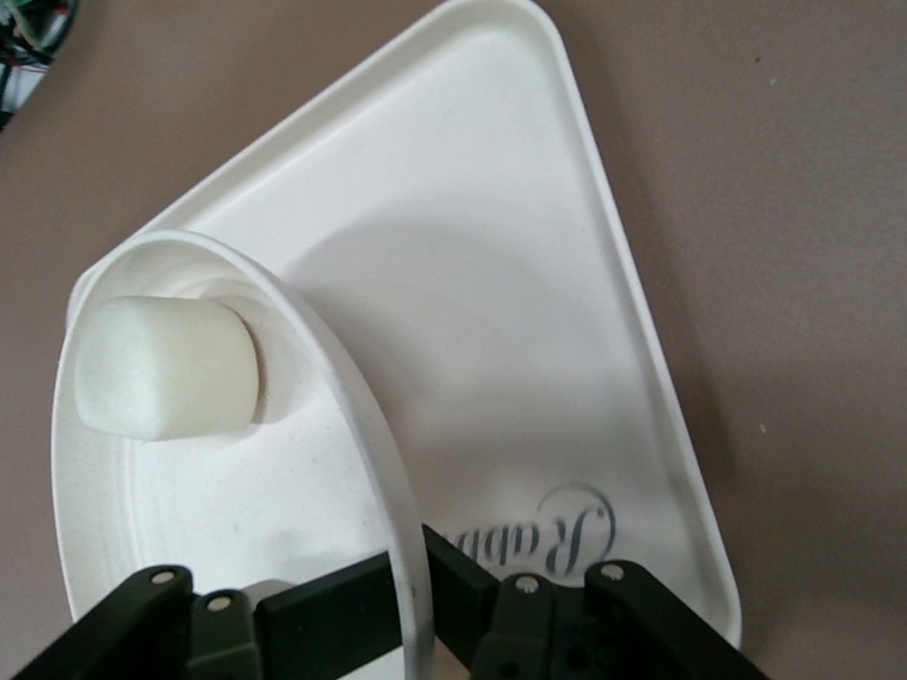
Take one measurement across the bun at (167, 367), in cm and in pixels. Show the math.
Physical size ≈ 4.7 cm
Opposite edges: (167, 298), (167, 439)
Apparent size = 439 − 298 = 141 px
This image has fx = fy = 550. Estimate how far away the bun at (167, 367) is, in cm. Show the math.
Depth = focal length × physical size / apparent size = 550 × 4.7 / 141 = 18.3 cm
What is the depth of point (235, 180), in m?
0.237
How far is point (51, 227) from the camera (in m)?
0.335
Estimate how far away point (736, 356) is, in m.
0.147
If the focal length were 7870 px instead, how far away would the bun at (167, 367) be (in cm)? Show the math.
Depth = focal length × physical size / apparent size = 7870 × 4.7 / 141 = 262.3 cm
